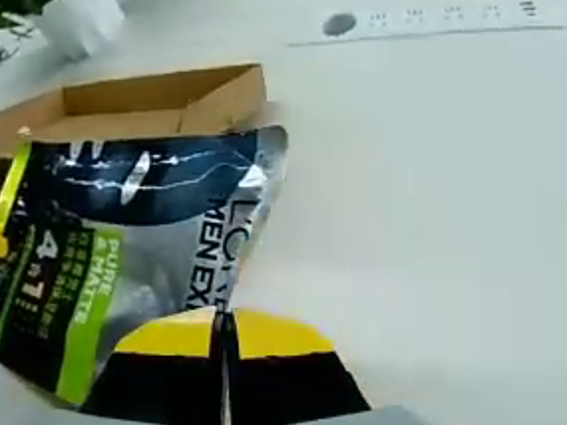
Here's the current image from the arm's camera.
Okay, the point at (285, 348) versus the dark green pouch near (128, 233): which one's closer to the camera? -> The point at (285, 348)
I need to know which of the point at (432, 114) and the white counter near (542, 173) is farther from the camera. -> The point at (432, 114)
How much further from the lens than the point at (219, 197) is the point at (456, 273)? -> Around 104 mm
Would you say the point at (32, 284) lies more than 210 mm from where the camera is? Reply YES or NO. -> NO
